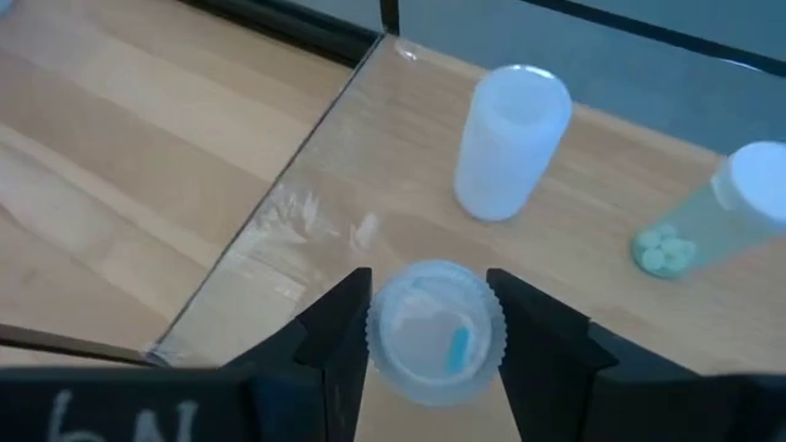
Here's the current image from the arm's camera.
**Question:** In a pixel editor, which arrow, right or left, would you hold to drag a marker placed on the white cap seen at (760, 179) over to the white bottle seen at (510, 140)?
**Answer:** left

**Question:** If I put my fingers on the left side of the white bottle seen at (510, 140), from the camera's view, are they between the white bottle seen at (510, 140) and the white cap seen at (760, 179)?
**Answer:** no

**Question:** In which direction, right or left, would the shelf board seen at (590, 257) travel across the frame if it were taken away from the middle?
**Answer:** right

